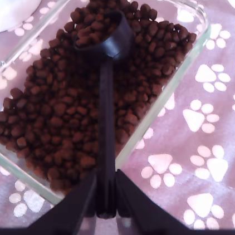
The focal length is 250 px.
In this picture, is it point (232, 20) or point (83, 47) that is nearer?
point (83, 47)

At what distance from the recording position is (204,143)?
0.23 meters

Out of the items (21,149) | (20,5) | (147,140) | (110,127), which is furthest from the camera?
(20,5)

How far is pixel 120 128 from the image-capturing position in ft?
0.60

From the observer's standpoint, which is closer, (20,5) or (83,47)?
(83,47)

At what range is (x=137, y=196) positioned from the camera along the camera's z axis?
0.10 m

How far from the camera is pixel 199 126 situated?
235 mm

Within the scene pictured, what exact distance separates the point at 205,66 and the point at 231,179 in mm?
111

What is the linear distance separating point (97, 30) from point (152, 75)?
0.06 meters

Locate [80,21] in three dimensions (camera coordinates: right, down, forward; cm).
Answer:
(-3.2, -8.2, 21.8)

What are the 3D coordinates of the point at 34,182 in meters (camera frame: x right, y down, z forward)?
(-0.052, 0.041, 0.155)

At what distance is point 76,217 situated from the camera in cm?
8.3

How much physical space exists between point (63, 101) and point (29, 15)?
0.461 feet

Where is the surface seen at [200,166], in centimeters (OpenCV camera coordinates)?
(7.1, 4.2, 21.9)

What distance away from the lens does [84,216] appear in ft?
0.30

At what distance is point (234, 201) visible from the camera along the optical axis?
0.21 m

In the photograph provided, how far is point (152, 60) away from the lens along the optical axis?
0.729 feet

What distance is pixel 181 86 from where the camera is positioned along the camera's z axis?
0.25 meters

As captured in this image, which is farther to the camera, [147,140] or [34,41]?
[147,140]

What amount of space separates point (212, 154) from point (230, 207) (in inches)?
1.77

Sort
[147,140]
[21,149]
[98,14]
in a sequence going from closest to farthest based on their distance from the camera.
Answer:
[21,149], [98,14], [147,140]

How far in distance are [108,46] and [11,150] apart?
105mm
